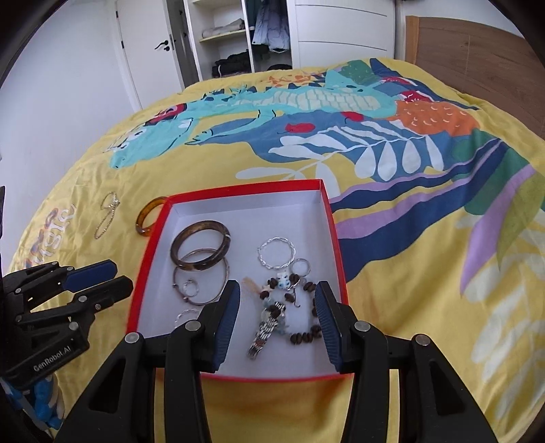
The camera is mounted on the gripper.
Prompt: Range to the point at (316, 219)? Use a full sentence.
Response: The point at (316, 219) appears at a camera distance of 24.4 cm.

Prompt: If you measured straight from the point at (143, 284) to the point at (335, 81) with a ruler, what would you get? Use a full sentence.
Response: The point at (335, 81) lies at a distance from the point at (143, 284) of about 91.0 cm.

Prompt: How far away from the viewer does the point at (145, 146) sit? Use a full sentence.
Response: From the lens, the point at (145, 146) is about 47.7 cm away.

